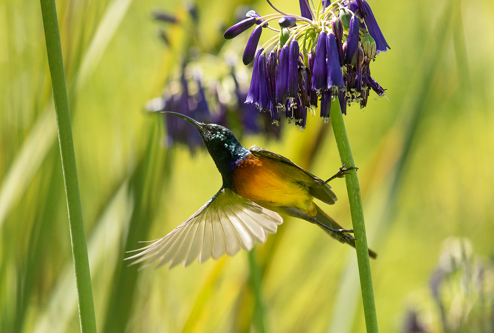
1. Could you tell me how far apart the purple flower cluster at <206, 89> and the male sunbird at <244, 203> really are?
about 17.9 cm
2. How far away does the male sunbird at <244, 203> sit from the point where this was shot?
about 34.5 cm
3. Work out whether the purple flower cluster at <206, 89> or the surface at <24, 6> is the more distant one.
the purple flower cluster at <206, 89>
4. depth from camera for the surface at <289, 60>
about 26.0 cm
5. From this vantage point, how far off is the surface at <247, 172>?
about 31.5 cm
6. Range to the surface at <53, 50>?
about 21.6 cm
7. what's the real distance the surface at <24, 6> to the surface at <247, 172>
about 13.6 cm
